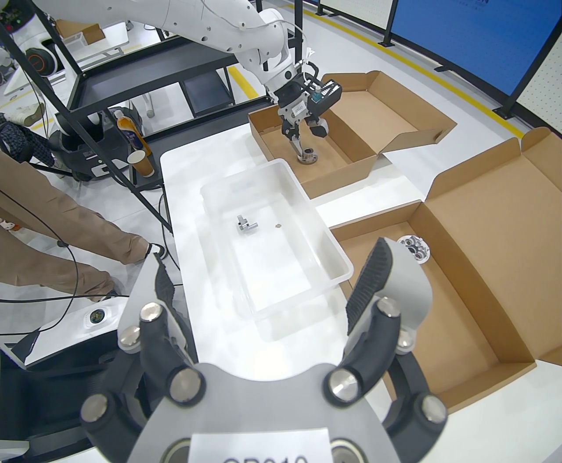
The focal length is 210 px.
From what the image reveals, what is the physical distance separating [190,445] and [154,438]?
0.033ft

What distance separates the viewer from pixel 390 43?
6.383 ft

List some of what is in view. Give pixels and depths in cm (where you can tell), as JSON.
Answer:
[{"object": "clear tray", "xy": [338, 258]}, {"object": "small metal bracket", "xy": [246, 226], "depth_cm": 47.7}]

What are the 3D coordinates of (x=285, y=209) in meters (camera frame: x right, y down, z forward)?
(0.025, -0.044, 0.499)

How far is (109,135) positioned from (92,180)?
559 mm

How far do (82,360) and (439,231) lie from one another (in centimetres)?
107.3

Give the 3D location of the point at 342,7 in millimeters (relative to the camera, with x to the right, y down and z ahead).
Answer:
(764, -2487, 2152)

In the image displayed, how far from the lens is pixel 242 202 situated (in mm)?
518

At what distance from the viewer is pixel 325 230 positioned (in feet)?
1.231

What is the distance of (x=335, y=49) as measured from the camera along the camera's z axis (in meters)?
2.020

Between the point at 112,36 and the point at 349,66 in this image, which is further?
the point at 349,66

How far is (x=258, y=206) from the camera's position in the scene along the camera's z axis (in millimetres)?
511

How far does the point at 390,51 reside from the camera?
1.934 meters

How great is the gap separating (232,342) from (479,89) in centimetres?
252.6

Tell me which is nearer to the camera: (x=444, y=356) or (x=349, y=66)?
(x=444, y=356)

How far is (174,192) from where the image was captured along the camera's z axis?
1.841 ft

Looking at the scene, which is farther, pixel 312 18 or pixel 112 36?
pixel 312 18

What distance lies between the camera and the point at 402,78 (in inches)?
66.64
